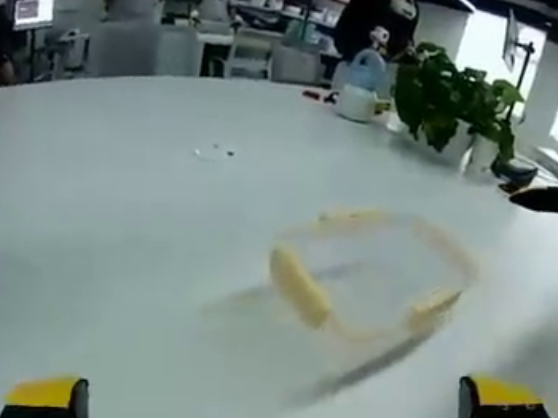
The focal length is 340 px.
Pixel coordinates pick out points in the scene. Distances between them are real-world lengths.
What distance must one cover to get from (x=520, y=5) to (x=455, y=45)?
1.54 metres

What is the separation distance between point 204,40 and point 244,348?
303.9 cm

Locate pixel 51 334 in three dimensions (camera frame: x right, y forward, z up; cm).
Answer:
(-17.2, 20.0, -9.1)

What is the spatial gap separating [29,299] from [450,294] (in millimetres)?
340

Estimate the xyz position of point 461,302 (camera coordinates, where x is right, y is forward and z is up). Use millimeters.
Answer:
(209, 337, -105)

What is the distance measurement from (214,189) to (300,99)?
2.255ft

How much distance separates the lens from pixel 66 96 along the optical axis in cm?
66.5

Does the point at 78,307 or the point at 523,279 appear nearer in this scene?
the point at 78,307

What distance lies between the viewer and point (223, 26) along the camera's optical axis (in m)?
3.79

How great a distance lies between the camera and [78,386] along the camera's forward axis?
8.7cm

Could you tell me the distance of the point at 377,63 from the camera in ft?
2.89

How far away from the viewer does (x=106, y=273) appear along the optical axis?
0.27 m

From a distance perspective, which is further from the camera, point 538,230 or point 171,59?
point 171,59

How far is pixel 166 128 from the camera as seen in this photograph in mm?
584

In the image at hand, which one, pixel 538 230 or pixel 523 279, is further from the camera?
pixel 538 230

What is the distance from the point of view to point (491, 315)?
32.6cm

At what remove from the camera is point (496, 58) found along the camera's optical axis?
4460 mm
